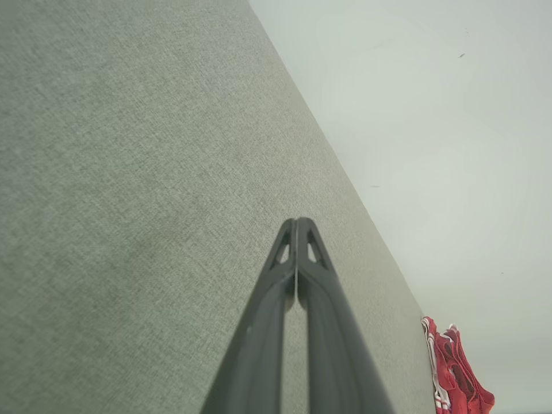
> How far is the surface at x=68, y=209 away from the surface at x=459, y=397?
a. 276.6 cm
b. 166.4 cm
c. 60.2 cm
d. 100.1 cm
c
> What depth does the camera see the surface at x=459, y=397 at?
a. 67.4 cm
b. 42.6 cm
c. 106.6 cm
b
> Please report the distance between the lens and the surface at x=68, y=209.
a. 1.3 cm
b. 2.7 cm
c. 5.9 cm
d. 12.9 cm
d
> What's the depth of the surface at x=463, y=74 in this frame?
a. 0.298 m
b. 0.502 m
b
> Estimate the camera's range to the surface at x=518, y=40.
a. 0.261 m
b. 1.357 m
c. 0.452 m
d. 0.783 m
c
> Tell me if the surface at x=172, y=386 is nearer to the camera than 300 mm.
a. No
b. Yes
b
